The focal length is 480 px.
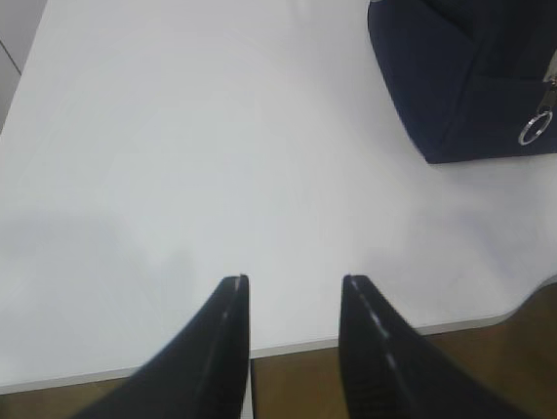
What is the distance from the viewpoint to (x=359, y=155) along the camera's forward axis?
414 millimetres

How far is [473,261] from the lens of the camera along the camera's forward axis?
34.7 centimetres

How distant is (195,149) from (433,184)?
206 millimetres

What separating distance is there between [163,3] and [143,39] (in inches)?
2.85

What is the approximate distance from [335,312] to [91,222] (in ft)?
0.663

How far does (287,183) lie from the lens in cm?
40.1

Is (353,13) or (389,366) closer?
(389,366)

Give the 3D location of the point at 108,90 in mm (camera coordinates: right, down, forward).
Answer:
(-168, -118, 474)

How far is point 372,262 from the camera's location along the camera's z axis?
35.3cm

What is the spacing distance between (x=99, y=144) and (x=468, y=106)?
312mm

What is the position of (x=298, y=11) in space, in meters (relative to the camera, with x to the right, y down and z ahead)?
(0.023, -0.229, 0.546)

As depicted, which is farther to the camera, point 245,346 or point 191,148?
point 191,148

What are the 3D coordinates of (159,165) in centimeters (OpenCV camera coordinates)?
(-10.3, -3.8, 41.7)

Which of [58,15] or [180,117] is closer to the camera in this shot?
[180,117]

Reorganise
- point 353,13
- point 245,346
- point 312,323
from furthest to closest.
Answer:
1. point 353,13
2. point 312,323
3. point 245,346

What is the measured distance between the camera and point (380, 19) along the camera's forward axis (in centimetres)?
42.7

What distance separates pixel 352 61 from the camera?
48.8 centimetres

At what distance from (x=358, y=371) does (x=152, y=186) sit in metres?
0.333

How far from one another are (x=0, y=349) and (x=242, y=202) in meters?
0.192

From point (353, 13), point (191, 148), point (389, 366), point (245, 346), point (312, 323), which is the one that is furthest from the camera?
point (353, 13)

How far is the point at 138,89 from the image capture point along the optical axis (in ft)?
1.558

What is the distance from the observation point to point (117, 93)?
18.59 inches

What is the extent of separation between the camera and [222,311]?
0.097 m
